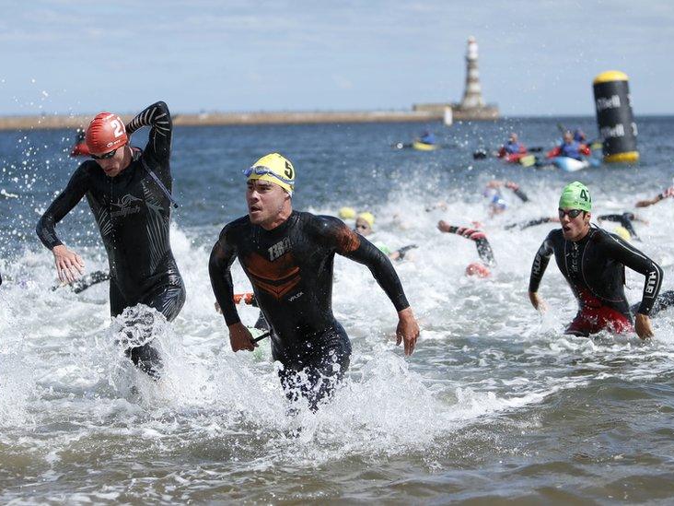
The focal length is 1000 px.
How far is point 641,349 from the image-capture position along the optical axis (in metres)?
8.68

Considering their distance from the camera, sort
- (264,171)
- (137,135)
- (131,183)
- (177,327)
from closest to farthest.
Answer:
1. (264,171)
2. (131,183)
3. (177,327)
4. (137,135)

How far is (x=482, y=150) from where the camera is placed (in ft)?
136

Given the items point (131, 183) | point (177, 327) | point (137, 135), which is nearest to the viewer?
point (131, 183)

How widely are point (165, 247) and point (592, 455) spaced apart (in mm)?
3097

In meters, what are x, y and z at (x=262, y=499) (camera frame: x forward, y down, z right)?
(5.20, 1.28, -0.39)

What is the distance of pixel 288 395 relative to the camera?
19.2 feet

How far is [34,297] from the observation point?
12188 mm

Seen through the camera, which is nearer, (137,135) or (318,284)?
(318,284)

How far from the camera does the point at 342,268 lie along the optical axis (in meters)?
13.6

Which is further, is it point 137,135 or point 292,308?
point 137,135

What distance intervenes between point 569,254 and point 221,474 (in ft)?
13.2

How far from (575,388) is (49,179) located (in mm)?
30881

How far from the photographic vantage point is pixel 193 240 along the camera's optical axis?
58.7ft

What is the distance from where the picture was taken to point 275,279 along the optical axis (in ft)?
18.8

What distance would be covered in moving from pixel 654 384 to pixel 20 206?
1931 centimetres

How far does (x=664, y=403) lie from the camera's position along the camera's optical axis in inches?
274

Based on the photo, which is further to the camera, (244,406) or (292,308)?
(244,406)

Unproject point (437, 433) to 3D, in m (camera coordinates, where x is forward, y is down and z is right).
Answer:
(6.25, 1.13, 0.63)

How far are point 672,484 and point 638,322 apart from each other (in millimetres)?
2728

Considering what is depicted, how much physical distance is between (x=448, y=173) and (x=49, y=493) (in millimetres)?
32997

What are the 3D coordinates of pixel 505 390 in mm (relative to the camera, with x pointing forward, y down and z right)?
(7588, 1035, 1266)

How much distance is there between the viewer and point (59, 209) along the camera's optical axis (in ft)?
21.7
